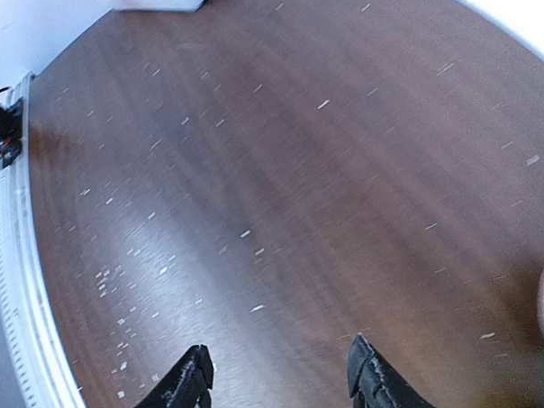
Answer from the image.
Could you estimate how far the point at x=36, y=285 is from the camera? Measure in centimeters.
32.3 centimeters
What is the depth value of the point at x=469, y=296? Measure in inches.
8.1 inches
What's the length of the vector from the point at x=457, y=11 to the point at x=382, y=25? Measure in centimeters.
12.0 centimeters
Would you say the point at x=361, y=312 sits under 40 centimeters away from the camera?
Yes
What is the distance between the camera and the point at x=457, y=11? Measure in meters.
0.302 meters
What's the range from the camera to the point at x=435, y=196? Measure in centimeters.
23.9 centimeters
